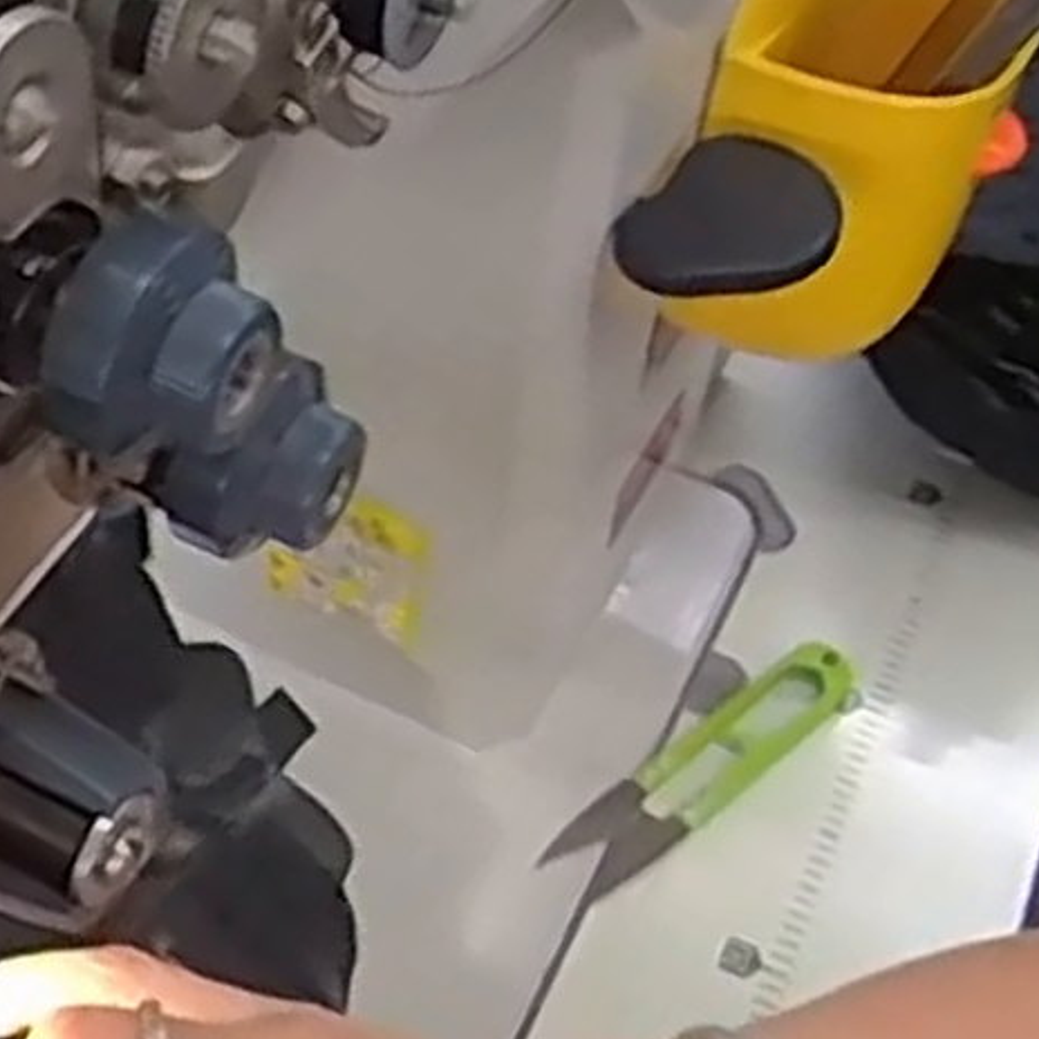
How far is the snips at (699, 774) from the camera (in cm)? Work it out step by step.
Endpoints: (540, 867), (828, 644)
Actual size ≈ 11.2 cm
Apparent size = √((828 - 540)² + (867 - 644)²) = 364 px
Focal length ≈ 1800 px
Distance from the camera = focal length · actual size / apparent size = 1800 · 11.2 / 364 = 55.4 cm
